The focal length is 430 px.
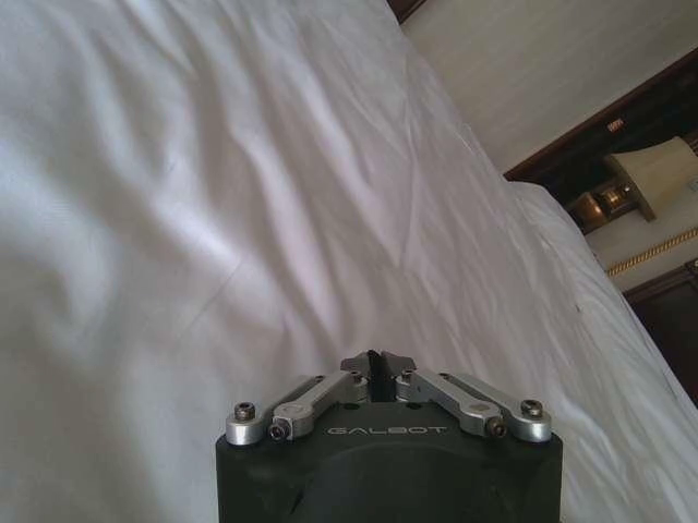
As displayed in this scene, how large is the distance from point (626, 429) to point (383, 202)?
74.0 cm

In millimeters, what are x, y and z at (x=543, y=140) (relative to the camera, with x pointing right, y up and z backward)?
(1563, 1045, -3481)

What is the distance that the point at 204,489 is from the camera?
0.142 m

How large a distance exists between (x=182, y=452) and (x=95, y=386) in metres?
0.036

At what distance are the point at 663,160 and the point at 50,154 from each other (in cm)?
267.2

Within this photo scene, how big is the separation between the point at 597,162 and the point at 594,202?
4.072ft

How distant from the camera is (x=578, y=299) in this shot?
4.014 feet

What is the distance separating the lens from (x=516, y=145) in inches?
138.84

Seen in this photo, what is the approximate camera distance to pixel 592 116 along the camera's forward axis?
3.322m

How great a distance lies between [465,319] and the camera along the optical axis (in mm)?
408

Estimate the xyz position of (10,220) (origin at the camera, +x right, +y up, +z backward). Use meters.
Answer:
(-0.107, 0.015, -0.133)

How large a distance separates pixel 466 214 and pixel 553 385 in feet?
0.854

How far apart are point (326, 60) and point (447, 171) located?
0.294m

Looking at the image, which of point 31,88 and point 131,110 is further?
point 131,110

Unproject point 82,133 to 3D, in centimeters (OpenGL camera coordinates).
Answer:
(-10.6, 5.3, -16.7)

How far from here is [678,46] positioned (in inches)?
118.46

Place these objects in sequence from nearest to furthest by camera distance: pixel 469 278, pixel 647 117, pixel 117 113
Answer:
pixel 117 113 → pixel 469 278 → pixel 647 117

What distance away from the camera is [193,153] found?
0.211 m

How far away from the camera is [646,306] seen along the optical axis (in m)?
2.081

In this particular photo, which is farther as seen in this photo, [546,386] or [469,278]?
[546,386]

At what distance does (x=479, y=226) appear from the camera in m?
0.657

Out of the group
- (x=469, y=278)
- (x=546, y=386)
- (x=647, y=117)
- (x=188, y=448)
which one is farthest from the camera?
(x=647, y=117)

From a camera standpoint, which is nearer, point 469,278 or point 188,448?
point 188,448
